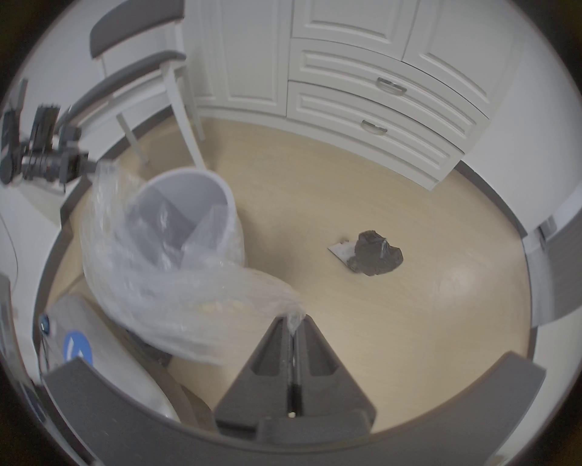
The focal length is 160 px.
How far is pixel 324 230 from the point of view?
468mm

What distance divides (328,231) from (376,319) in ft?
0.926

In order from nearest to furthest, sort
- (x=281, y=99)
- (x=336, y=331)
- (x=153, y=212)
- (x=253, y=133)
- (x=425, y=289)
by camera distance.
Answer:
(x=153, y=212), (x=336, y=331), (x=425, y=289), (x=281, y=99), (x=253, y=133)

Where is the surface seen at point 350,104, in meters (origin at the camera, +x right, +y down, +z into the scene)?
(0.236, -0.510, 0.494)

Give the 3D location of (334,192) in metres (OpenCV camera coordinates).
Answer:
(0.158, -0.149, 0.546)

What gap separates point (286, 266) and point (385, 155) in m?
0.655

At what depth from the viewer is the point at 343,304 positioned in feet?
1.217

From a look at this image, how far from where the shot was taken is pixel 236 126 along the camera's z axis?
747 millimetres

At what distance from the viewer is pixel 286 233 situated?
456 mm

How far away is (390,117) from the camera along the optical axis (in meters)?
0.459

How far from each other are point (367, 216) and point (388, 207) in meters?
0.117

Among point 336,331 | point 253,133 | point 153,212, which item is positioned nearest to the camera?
point 153,212

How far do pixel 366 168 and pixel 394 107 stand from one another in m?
0.284

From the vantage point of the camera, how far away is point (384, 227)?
49.1cm

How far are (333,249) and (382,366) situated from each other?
0.348 meters

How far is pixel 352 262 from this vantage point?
14.40 inches

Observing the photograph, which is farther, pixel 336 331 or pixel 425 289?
pixel 425 289

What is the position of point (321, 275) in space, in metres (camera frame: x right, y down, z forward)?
(0.080, 0.112, 0.404)

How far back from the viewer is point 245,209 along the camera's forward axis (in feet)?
1.593

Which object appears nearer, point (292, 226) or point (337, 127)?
point (292, 226)

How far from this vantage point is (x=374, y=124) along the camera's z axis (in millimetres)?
516

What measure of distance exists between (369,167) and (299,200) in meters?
0.401

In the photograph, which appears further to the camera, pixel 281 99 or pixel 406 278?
pixel 281 99
